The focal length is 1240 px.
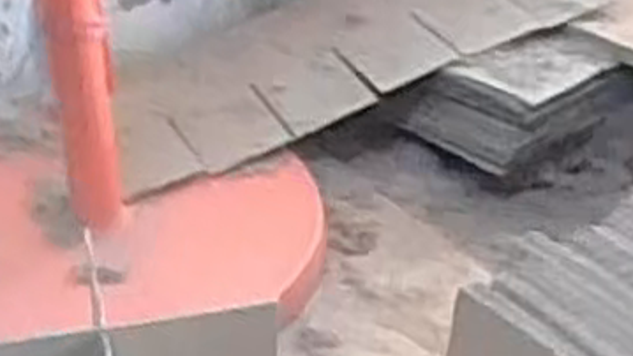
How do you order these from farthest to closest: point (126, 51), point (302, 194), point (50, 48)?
point (126, 51)
point (302, 194)
point (50, 48)

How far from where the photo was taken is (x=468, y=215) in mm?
958

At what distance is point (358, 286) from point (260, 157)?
0.477 feet

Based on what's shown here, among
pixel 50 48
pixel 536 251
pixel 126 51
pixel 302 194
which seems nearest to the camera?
pixel 536 251

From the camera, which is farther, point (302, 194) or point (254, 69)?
point (254, 69)

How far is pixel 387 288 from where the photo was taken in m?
0.855

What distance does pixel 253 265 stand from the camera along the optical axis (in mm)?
858

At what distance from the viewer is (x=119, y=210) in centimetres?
86.3

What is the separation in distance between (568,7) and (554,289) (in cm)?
46.2

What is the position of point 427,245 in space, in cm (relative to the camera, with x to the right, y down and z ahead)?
(7.9, 4.9, 90.1)

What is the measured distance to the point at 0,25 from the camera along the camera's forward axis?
966 millimetres

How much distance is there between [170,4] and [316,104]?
0.540 ft

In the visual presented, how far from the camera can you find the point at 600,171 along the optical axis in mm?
967

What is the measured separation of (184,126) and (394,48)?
0.590ft

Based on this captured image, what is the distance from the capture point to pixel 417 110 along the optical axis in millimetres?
992

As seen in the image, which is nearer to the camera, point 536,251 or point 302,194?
point 536,251

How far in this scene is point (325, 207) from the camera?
0.910 meters

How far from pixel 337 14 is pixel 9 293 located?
37.7 cm

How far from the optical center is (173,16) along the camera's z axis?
1061mm

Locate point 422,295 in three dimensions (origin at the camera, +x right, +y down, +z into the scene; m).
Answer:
(0.072, 0.080, 0.856)

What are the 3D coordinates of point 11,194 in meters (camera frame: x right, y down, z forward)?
(-0.231, 0.012, 0.923)

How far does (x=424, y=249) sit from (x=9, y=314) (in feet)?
0.969
